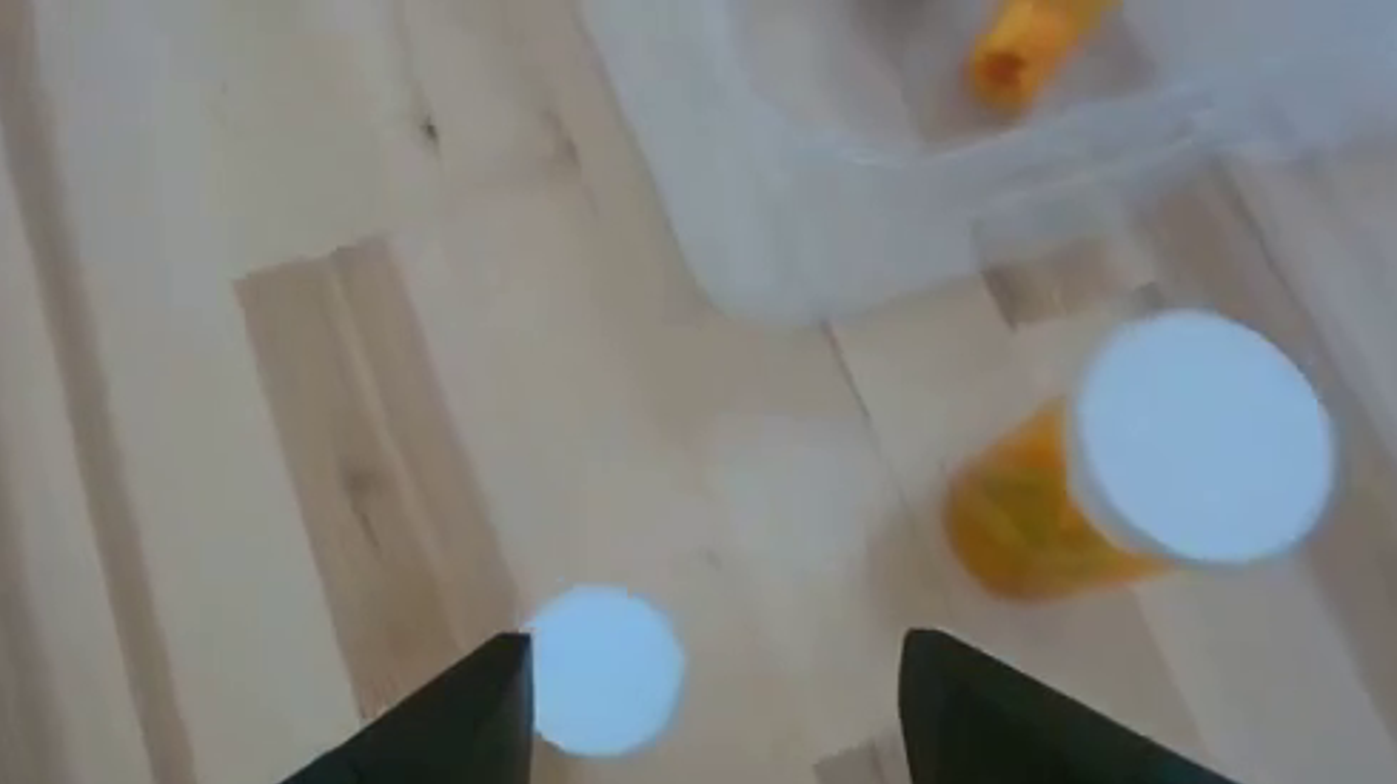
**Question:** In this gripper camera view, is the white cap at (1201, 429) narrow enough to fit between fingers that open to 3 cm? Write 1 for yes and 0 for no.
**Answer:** 0

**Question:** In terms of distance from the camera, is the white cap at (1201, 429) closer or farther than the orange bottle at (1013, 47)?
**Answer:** closer

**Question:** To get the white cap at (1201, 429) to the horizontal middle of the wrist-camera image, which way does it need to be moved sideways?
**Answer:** left

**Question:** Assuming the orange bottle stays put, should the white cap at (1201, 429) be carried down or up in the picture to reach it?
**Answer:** up

